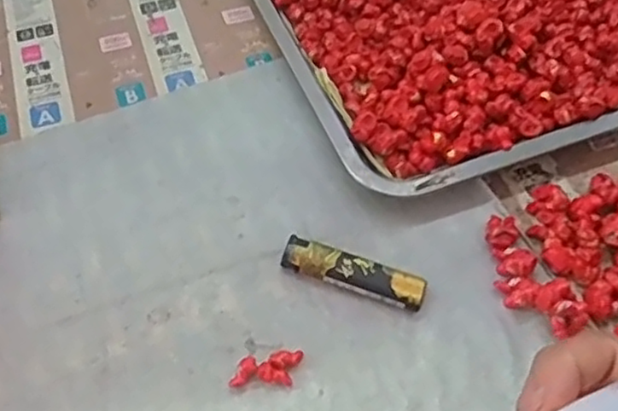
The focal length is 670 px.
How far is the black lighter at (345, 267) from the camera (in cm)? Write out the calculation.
Edges: (284, 250), (424, 296)
Physical span ≈ 8.4 cm
Span in pixels = sqrt((424 - 284)^2 + (296 - 250)^2) = 147 px
Distance = focal length * physical span / span in pixels = 670 * 8.4 / 147 = 38.3 cm
